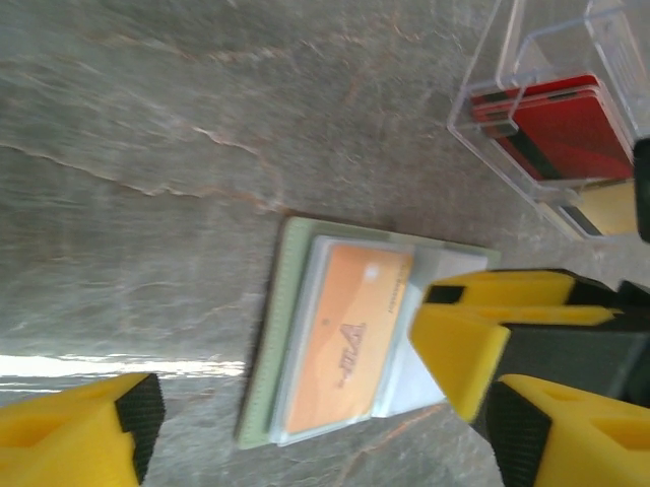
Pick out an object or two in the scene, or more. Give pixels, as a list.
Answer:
- clear tray (489, 133)

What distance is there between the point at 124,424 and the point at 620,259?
0.47 m

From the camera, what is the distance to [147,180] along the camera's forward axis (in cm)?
12.5

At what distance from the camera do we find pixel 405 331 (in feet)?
0.69

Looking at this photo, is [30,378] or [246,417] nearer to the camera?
[30,378]

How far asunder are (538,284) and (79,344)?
6.91 inches

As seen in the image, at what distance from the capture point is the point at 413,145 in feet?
0.62

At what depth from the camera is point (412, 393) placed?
22.8 centimetres

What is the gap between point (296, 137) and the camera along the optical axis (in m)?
0.15

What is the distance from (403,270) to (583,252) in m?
0.24

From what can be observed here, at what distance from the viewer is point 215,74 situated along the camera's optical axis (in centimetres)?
12.9

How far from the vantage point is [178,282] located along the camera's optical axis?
0.14 m

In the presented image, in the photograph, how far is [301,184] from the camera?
0.16 metres

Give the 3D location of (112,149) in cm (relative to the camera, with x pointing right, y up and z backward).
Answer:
(-6.1, 2.8, -11.7)

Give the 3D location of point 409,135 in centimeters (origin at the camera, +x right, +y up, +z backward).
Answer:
(4.2, 5.1, -18.6)

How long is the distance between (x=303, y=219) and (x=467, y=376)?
0.08 m

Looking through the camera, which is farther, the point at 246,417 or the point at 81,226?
the point at 246,417
